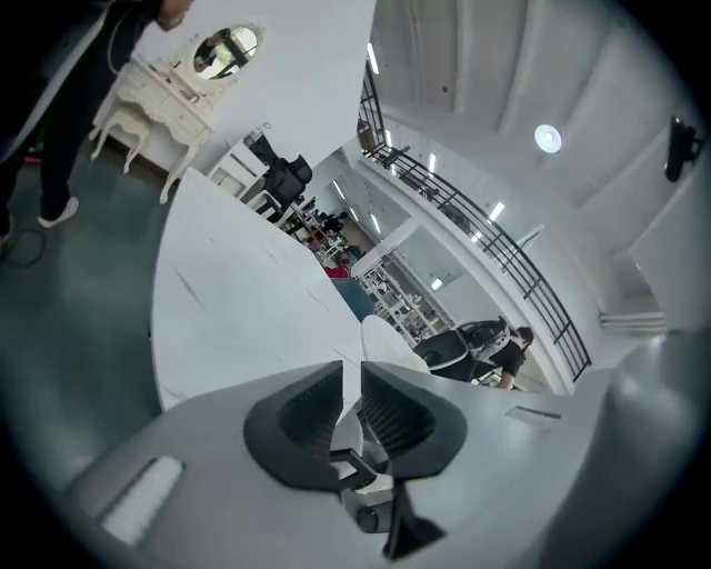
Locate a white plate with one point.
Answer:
(386, 342)

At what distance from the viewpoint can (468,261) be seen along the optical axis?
8.864 feet

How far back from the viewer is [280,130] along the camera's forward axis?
1291mm

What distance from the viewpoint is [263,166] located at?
1.07m

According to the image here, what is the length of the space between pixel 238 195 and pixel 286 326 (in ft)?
4.66

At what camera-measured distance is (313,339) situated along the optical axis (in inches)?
12.73

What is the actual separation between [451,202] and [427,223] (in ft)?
3.29

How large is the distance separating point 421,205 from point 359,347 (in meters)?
3.33

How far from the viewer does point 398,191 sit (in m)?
3.33

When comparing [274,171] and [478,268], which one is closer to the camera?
[274,171]

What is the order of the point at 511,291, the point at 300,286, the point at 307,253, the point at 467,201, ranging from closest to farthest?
the point at 300,286
the point at 307,253
the point at 511,291
the point at 467,201

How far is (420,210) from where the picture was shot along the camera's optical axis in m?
3.12

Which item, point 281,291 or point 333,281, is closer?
point 281,291

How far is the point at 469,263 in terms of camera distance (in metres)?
2.69

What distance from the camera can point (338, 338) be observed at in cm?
42.3

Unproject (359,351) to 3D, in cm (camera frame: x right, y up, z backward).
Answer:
(0.9, -20.9, -46.4)

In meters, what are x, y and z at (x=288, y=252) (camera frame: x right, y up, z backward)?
(-0.239, 0.096, -0.563)

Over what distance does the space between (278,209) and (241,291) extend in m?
1.08
